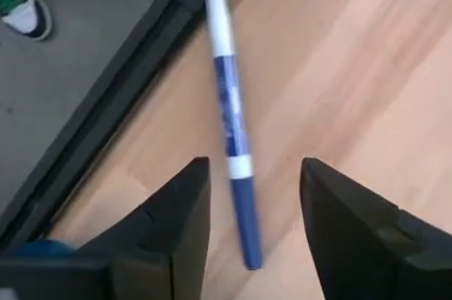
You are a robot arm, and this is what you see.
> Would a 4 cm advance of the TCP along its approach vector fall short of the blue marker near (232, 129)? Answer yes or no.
Yes
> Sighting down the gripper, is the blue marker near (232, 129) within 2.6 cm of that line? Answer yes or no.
Yes
